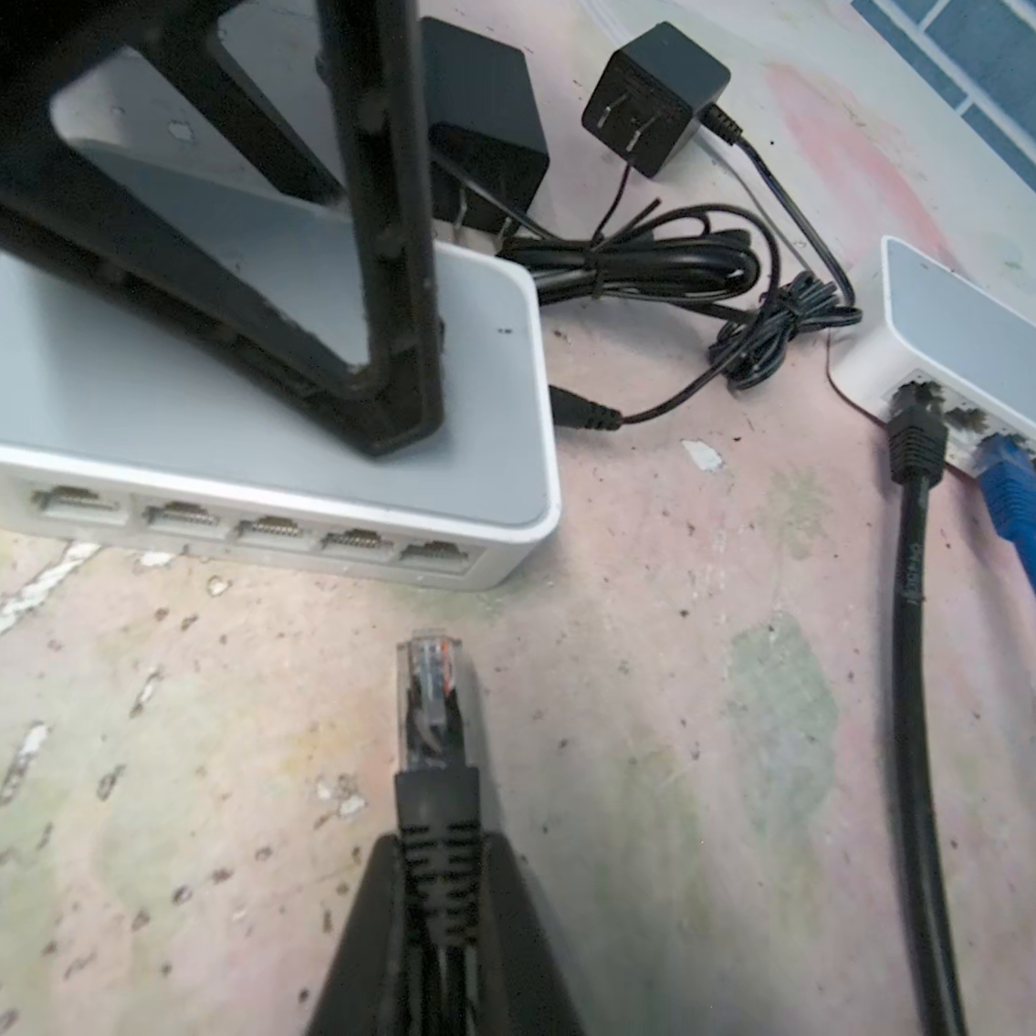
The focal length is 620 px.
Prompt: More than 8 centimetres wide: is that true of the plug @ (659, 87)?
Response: No.

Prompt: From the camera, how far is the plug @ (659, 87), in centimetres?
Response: Roughly 21.3 centimetres.

